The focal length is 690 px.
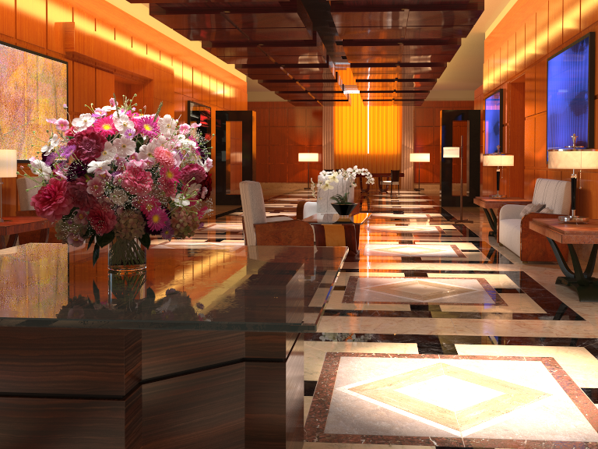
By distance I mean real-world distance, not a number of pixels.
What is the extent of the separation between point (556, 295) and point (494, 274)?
3.76 feet

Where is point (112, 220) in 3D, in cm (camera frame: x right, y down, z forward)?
(-65, -1, 243)

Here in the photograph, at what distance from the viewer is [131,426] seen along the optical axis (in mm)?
2056

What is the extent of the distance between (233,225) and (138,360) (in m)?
10.5

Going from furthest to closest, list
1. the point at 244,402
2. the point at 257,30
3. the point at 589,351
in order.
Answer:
the point at 257,30 → the point at 589,351 → the point at 244,402

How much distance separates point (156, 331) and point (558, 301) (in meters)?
4.40

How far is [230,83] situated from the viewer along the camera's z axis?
20.7 m

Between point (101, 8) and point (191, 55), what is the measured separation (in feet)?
17.3

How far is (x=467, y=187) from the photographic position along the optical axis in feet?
58.5

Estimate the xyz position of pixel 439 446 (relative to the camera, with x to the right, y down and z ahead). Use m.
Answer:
(0.57, 0.90, 2.85)

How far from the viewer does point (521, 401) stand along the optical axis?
11.0 feet

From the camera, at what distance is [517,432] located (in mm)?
2979

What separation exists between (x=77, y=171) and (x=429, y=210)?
1462 centimetres

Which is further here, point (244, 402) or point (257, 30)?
point (257, 30)

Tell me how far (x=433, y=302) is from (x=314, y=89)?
49.5ft

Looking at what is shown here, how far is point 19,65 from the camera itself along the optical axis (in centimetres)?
870

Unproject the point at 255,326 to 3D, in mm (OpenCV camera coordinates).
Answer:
(-111, 257, 1784)

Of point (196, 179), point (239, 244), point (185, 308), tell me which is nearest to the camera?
point (185, 308)

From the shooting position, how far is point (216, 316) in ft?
6.11

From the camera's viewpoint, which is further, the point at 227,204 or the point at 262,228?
the point at 227,204

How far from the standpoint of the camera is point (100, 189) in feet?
7.80

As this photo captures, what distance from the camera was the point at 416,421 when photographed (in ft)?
10.2

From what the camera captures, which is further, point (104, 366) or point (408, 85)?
point (408, 85)
